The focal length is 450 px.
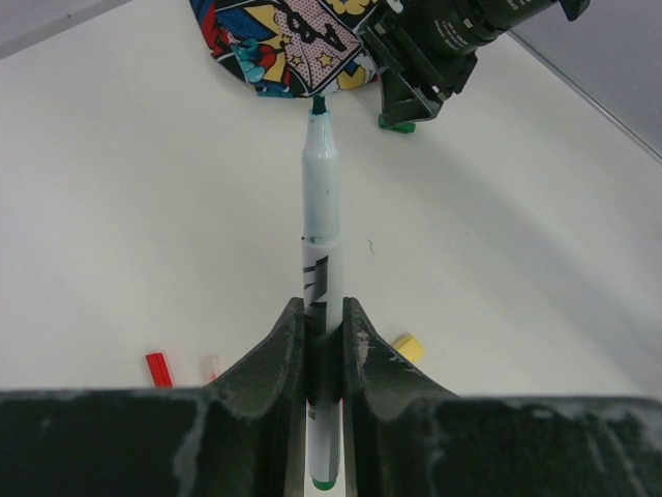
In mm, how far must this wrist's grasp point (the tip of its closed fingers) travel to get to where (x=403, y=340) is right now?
269

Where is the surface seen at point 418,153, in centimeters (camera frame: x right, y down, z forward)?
(9.6, -10.4, 49.0)

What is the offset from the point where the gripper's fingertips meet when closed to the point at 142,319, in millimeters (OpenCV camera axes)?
(-158, 41, 229)

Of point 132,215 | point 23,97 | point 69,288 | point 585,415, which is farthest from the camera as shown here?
point 23,97

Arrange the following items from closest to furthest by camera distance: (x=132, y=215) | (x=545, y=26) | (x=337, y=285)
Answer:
1. (x=337, y=285)
2. (x=132, y=215)
3. (x=545, y=26)

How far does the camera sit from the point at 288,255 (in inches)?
16.60

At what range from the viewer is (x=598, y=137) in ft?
1.80

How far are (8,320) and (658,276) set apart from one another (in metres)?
0.63

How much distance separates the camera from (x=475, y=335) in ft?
1.39

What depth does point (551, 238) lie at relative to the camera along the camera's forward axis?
0.48m

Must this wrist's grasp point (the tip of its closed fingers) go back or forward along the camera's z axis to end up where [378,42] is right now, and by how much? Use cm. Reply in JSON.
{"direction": "forward", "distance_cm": 21.5}

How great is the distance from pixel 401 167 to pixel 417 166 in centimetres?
1.8

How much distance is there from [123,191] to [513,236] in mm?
394

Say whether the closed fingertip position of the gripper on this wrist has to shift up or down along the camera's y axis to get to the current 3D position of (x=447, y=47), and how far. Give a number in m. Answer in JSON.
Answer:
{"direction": "up", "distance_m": 0.180}

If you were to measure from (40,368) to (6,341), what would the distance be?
0.119 ft

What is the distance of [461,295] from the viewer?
1.432ft

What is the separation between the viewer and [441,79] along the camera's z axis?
372 millimetres

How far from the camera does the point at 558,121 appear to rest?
1.791ft

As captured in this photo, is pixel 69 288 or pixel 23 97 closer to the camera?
pixel 69 288

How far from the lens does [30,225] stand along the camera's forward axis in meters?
0.39

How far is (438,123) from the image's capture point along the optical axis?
512mm

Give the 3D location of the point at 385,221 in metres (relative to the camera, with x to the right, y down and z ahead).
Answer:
(0.055, -0.028, 0.453)

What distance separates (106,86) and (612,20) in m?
0.62

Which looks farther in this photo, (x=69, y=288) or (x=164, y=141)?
(x=164, y=141)

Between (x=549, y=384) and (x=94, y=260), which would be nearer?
(x=94, y=260)

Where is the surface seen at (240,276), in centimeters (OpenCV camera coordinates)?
(-8.2, 2.6, 40.6)

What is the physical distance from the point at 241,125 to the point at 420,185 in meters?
0.20
